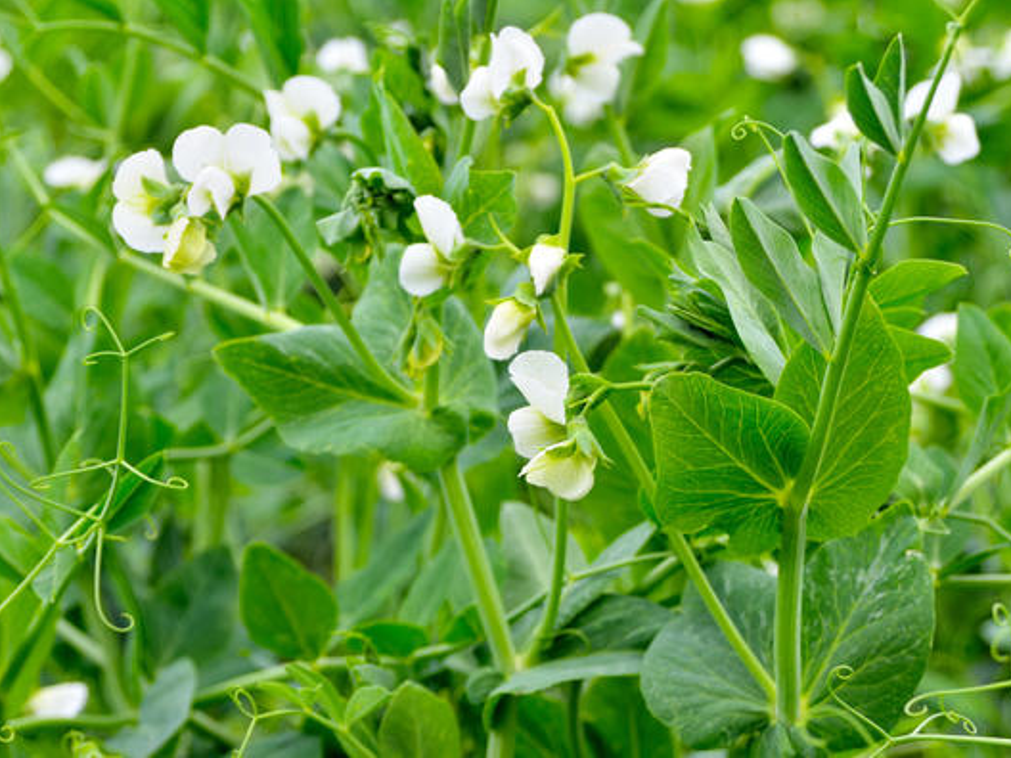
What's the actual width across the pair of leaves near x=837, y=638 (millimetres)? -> 65 millimetres
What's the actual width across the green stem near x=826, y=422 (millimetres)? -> 6 millimetres
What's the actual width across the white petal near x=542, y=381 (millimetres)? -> 16 millimetres
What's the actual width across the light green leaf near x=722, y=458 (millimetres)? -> 60 millimetres
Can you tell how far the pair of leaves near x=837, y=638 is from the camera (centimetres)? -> 65.2 centimetres
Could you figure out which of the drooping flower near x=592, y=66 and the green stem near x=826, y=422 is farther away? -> the drooping flower
